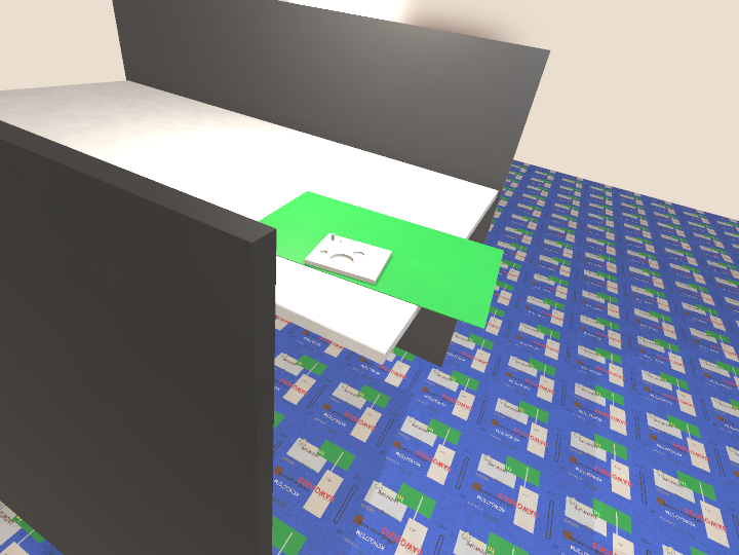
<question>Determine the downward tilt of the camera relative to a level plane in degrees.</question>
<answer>34°.</answer>
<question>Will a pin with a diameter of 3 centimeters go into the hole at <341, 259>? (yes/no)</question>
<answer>Yes.</answer>
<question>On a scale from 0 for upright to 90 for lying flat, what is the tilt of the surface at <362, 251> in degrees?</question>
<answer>85°.</answer>
